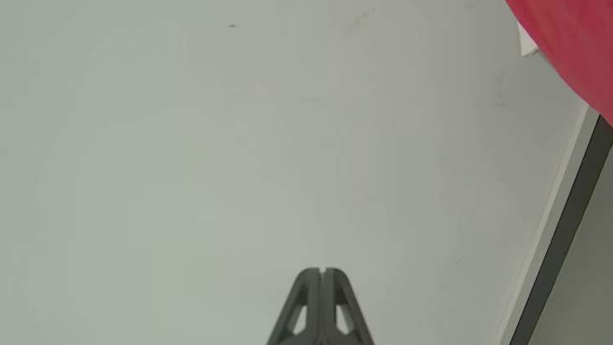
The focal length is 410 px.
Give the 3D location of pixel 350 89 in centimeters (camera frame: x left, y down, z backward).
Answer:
(-6.3, -11.6, -61.7)

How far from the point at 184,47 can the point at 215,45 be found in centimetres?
4.0

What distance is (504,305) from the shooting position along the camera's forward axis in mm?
735

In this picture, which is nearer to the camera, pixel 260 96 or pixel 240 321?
pixel 260 96

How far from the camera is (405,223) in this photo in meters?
0.681

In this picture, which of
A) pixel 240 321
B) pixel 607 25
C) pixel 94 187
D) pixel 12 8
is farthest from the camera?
pixel 240 321

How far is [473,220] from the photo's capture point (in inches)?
26.80

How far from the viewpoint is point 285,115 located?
24.68 inches

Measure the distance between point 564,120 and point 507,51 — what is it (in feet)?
0.482

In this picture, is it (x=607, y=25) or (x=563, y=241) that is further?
(x=563, y=241)

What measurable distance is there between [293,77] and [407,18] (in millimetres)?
172

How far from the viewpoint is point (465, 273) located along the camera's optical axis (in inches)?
28.00

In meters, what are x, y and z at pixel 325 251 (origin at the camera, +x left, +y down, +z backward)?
(-0.031, 0.136, -0.695)

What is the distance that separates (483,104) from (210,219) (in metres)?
0.458

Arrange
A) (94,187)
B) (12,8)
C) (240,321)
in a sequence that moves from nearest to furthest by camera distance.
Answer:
(12,8), (94,187), (240,321)

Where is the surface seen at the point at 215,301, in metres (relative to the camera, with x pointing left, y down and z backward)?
(0.166, 0.231, -0.722)

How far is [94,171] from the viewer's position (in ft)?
2.123

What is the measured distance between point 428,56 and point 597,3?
409mm

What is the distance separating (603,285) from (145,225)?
29.38 inches

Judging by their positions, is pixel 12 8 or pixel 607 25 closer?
pixel 607 25

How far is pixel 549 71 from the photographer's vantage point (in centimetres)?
61.0

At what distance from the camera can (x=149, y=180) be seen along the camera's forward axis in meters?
0.654

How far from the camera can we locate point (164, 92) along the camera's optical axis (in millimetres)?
616
